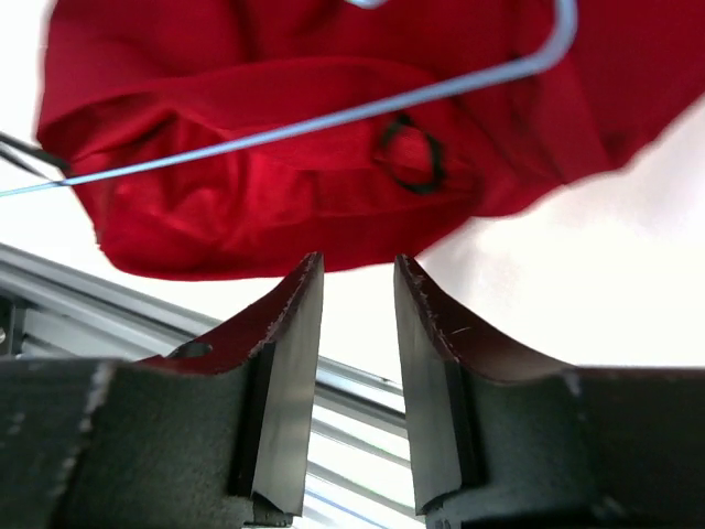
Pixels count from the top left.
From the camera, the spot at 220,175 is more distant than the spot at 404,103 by 2 inches.
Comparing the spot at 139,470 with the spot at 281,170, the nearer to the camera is the spot at 139,470.
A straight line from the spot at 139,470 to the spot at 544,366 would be 2 inches long.
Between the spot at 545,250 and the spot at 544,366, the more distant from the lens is the spot at 545,250.
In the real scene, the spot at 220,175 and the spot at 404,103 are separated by 4 inches, point to point.
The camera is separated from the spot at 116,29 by 8 inches.
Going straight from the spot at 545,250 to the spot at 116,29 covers 9 inches.
